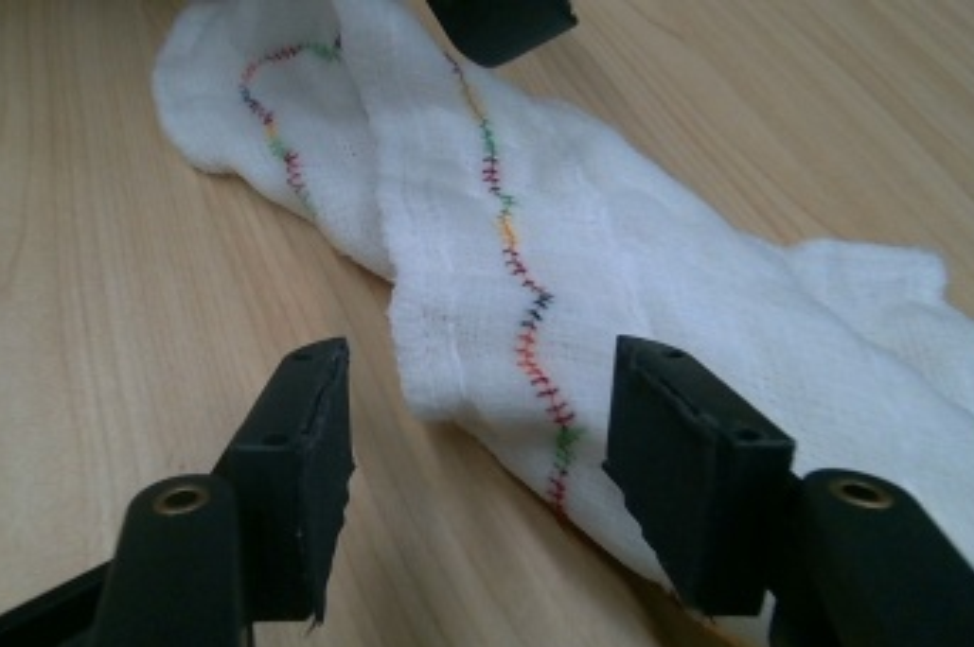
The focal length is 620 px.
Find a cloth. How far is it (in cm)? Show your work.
Pixel: (546, 248)
Edges: (523, 477), (666, 174)
Apparent size = sqrt((666 - 523)^2 + (477 - 174)^2) = 335 px
Real size ≈ 7.3 cm
Distance from the camera = focal length * real size / apparent size = 620 * 7.3 / 335 = 13.5 cm
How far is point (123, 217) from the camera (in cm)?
15.4
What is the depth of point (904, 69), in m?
0.237
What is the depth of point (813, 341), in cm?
11.5
